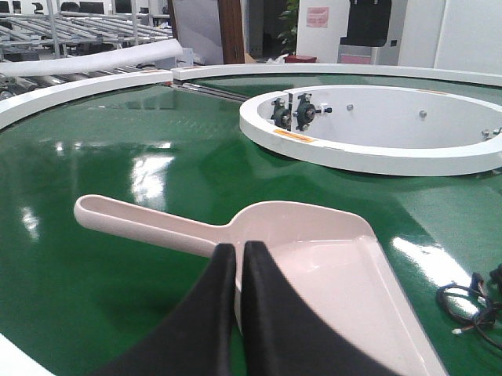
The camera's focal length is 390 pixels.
The lateral shift required before the jaws line up with the dustpan located at 329,258 is 9.5 centimeters right.
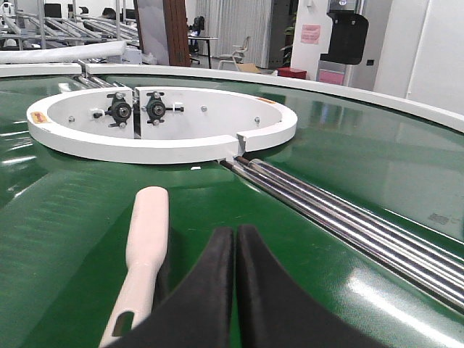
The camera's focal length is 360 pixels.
The lateral shift required before the jaws line up with the broom located at 145,232 is 8.4 centimeters left.
